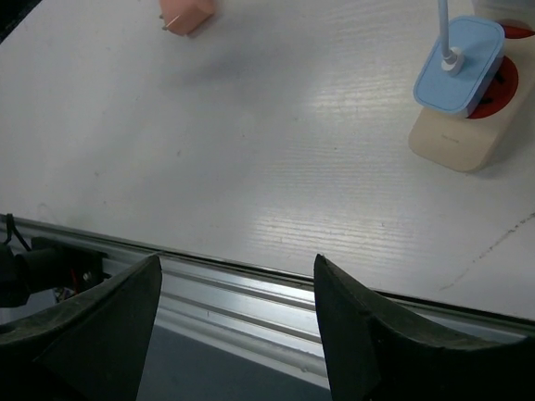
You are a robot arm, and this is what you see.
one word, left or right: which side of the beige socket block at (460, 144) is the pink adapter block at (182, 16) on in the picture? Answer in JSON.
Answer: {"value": "left"}
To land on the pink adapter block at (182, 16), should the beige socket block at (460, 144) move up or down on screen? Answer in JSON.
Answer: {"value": "up"}
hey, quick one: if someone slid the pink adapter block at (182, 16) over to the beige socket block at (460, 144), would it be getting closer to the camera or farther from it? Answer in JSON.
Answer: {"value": "closer"}
